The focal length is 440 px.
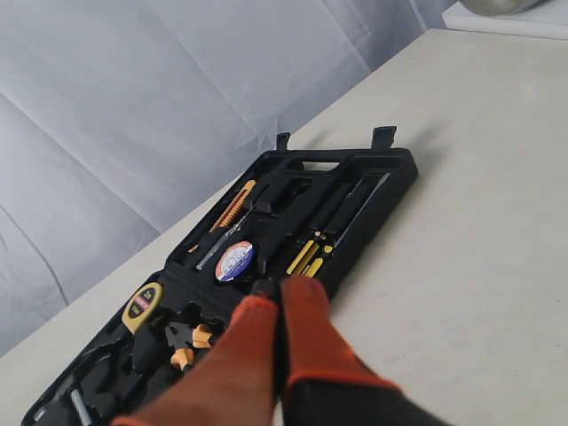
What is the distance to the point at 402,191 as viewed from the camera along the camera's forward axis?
1.339 feet

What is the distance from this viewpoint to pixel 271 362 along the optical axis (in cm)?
7.8

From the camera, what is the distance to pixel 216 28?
0.66 meters

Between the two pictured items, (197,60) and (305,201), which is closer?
(305,201)

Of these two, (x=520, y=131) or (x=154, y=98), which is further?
(x=154, y=98)

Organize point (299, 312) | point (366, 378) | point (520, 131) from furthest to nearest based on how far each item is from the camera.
point (520, 131) > point (299, 312) > point (366, 378)

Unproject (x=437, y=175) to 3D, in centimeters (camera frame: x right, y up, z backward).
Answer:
(14.2, 1.8, -40.2)

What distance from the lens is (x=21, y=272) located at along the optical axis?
2.450ft

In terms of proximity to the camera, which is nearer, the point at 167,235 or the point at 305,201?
the point at 305,201

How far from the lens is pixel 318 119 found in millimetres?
665

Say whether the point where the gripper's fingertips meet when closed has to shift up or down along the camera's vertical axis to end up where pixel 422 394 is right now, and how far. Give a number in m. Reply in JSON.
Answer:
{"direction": "down", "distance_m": 0.088}

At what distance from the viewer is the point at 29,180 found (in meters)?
0.68

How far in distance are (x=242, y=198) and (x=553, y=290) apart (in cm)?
37.9

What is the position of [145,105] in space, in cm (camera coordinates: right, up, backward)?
(-21.3, 13.9, -68.0)

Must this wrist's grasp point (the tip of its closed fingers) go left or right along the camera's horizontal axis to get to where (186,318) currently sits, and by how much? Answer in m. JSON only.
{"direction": "left", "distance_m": 0.096}

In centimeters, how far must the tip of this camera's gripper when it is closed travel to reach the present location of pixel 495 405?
18.4

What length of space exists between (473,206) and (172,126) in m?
0.50

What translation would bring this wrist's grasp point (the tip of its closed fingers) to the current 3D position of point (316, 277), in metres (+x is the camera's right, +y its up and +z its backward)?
(0.029, -0.037, -0.245)

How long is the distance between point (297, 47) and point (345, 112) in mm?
156

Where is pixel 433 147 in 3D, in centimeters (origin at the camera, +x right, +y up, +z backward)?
(14.9, 4.7, -43.5)

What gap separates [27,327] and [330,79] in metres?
0.69

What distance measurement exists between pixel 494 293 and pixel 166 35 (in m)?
0.56

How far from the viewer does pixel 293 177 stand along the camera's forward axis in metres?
0.53

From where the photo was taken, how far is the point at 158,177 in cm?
73.3

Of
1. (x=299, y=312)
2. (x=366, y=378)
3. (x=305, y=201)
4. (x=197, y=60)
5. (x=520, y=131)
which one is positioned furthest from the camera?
(x=197, y=60)

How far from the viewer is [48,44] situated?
60.9 centimetres

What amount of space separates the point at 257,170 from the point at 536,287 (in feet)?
1.30
